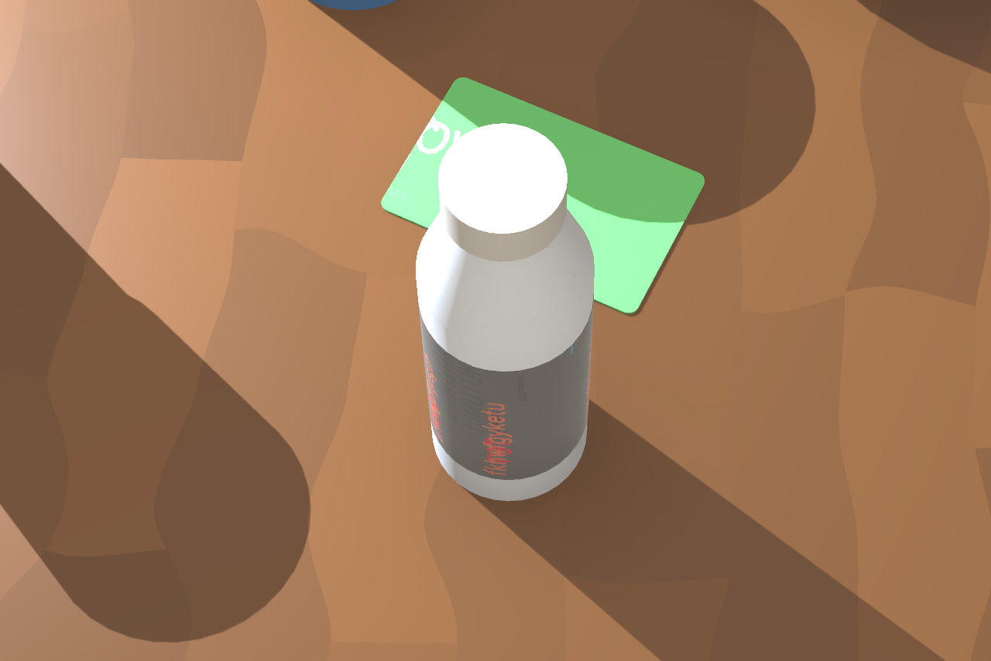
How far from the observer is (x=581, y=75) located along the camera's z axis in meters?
0.68

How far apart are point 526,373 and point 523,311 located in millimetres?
27

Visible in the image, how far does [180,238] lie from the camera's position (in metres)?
0.65

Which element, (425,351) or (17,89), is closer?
(425,351)

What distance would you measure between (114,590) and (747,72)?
253mm

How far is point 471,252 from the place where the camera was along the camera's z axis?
0.50 m

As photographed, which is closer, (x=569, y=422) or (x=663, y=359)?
(x=569, y=422)

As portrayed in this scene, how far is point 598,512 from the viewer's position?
0.61 metres

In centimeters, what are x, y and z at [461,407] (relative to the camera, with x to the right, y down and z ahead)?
(-0.9, 2.0, 56.1)

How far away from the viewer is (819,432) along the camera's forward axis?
61.6 cm

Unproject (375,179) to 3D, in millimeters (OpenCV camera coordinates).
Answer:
(-37, -46, 658)

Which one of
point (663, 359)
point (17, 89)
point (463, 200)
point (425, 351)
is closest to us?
point (463, 200)

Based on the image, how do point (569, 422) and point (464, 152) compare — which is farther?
point (569, 422)

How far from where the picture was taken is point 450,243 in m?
0.51

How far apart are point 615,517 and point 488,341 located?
103 millimetres

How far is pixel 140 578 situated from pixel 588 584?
12.5cm

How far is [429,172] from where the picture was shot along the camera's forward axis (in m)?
0.66

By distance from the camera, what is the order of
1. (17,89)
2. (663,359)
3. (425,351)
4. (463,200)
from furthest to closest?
(17,89), (663,359), (425,351), (463,200)

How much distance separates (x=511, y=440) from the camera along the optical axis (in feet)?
1.88

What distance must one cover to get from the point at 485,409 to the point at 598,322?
88 millimetres

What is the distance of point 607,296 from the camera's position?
25.07 inches

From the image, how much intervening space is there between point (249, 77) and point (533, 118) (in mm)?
91

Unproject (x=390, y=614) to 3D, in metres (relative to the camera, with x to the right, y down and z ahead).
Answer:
(-0.029, 0.079, 0.592)
